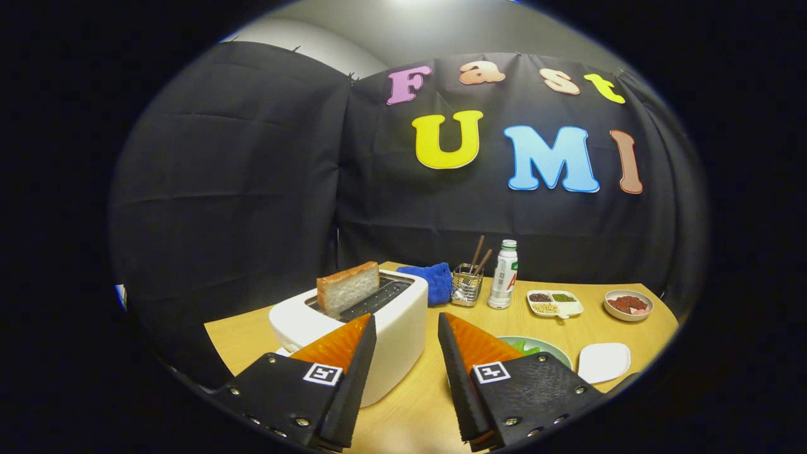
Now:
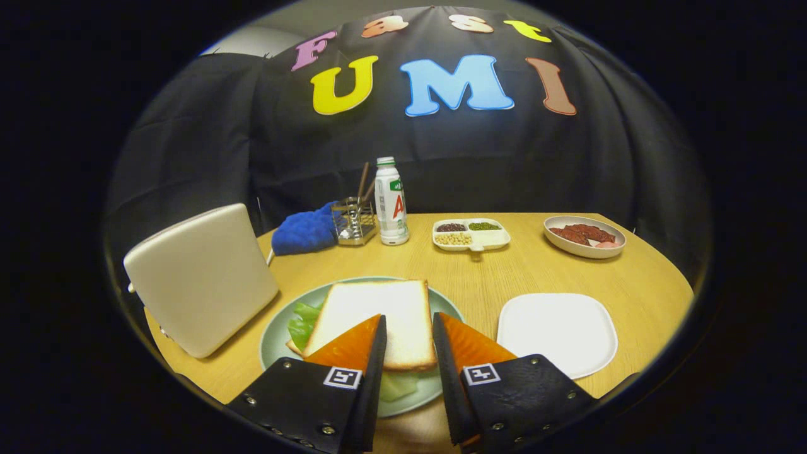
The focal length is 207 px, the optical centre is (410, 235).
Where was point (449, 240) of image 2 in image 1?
[543, 309]
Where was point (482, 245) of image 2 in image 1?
[566, 314]
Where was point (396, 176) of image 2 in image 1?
[515, 259]
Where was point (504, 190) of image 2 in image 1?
[576, 263]
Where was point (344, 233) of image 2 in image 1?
[457, 294]
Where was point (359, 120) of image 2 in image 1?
[461, 180]
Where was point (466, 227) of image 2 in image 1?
[551, 297]
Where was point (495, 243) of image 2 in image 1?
[574, 312]
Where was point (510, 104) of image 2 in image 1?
[596, 188]
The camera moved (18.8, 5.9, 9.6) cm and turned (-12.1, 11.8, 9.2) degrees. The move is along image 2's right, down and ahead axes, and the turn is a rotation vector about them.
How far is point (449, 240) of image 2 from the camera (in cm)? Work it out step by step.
Same point in image 1: (543, 309)
Lens distortion: too large to triangulate
Depth by eye: about 41.2 cm
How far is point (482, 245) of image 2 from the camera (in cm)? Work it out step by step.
Same point in image 1: (566, 314)
Lens distortion: too large to triangulate
Depth by eye: about 37.8 cm
